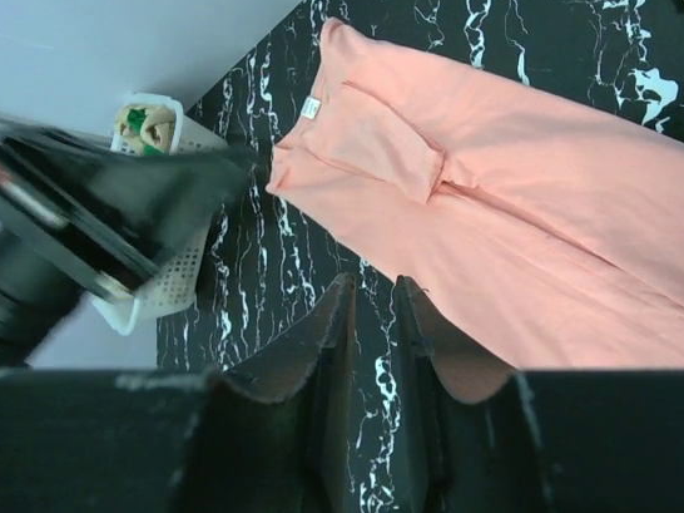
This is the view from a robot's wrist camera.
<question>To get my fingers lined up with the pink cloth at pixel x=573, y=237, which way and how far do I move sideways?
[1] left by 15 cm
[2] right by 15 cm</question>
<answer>[2]</answer>
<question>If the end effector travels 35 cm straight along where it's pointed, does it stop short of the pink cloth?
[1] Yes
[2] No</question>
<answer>[2]</answer>
